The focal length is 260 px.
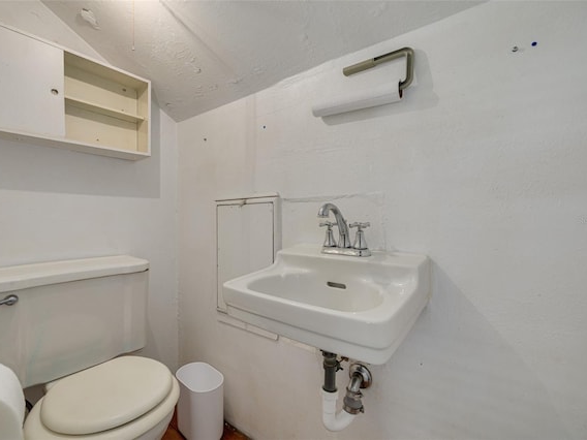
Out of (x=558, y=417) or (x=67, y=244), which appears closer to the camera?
(x=558, y=417)

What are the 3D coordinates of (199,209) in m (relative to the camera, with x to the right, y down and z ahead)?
(-0.52, -0.06, 1.44)

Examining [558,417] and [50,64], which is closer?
[558,417]

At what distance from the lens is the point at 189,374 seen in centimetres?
134

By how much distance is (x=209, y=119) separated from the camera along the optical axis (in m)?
1.39

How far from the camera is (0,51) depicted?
0.87m

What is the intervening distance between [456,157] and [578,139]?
24cm

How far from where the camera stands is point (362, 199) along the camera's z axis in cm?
94

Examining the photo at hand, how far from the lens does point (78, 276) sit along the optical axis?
0.98 metres

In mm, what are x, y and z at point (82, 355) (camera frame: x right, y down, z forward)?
(-833, 534, 1001)

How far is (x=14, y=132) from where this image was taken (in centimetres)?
89

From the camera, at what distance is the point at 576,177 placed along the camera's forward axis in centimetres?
66

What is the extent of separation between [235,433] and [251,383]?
277mm

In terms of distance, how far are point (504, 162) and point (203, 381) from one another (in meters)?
1.55

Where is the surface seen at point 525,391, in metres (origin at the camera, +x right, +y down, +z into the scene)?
(0.60, 0.45, 0.71)

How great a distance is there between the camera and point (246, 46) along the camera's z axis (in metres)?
1.02

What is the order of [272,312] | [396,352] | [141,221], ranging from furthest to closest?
[141,221] → [396,352] → [272,312]

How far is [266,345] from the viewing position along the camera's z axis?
116 centimetres

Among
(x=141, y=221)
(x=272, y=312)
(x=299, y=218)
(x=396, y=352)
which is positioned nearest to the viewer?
(x=272, y=312)

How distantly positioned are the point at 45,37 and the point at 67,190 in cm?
66

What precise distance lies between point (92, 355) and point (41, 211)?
647mm

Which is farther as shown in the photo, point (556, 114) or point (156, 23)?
point (156, 23)

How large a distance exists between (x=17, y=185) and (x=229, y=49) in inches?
40.4
